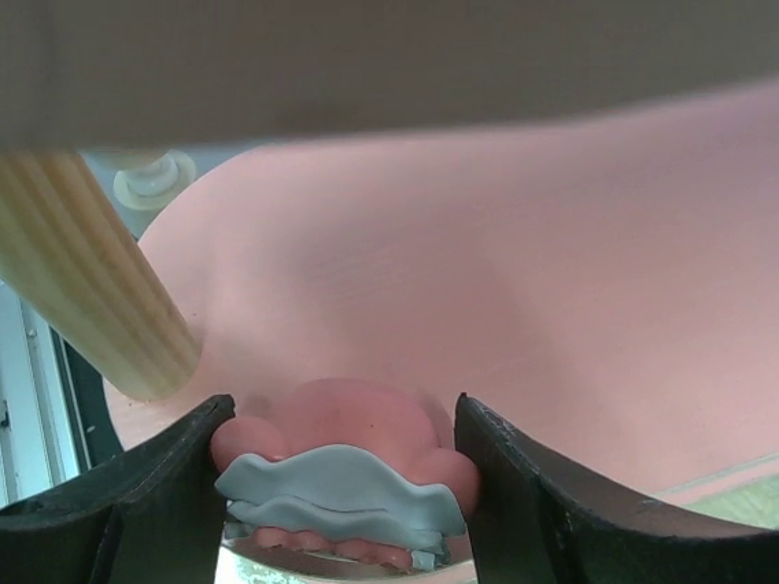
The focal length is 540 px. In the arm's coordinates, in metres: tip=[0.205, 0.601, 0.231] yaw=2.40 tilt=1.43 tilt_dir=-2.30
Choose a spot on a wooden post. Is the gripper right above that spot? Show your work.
Wooden post: pixel (33, 215)
Where the gripper would land: (350, 428)
Gap right in the image ~ -0.056 m
Gap up in the image ~ 0.011 m
Image right, in the arm's axes = (cos(yaw), sin(yaw)) = (cos(2.40), sin(2.40)) = (-0.737, 0.675)
Image up, in the arm's axes = (-sin(yaw), cos(yaw)) = (-0.675, -0.737)
Move = gap right * image right + gap up * image up = -0.056 * (-0.737, 0.675) + 0.011 * (-0.675, -0.737) = (0.034, -0.046) m
Goal = tip + move = (0.205, 0.601) + (0.034, -0.046) = (0.239, 0.555) m
Length of the move = sqrt(0.034**2 + (-0.046)**2) = 0.057 m
Lined up (within 0.02 m)? 0.057 >= 0.02, so no
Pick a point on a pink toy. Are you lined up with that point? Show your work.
Pink toy: pixel (369, 417)
Where the gripper would land: (350, 428)
Gap right in the image ~ 0.007 m
Gap up in the image ~ -0.015 m (measured parallel to the ground, though from here the point appears above the landing spot)
Image right, in the arm's axes = (cos(yaw), sin(yaw)) = (cos(2.40), sin(2.40)) = (-0.737, 0.675)
Image up, in the arm's axes = (-sin(yaw), cos(yaw)) = (-0.675, -0.737)
Move = gap right * image right + gap up * image up = 0.007 * (-0.737, 0.675) + (-0.015) * (-0.675, -0.737) = (0.005, 0.016) m
Goal = tip + move = (0.205, 0.601) + (0.005, 0.016) = (0.210, 0.617) m
Length of the move = sqrt(0.005**2 + 0.016**2) = 0.017 m
Lined up (within 0.02 m)? 0.017 < 0.02, so yes
